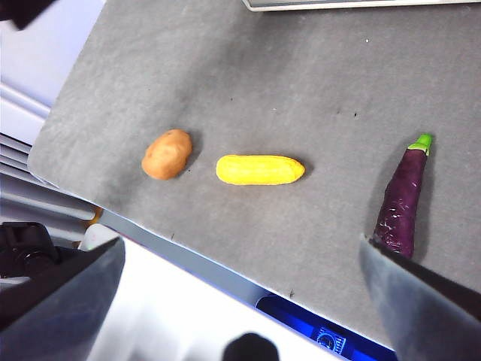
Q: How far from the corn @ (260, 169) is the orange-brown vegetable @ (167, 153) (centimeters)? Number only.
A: 17
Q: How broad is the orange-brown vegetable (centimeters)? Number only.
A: 7
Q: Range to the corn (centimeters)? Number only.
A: 46
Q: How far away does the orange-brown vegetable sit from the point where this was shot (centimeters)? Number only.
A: 54
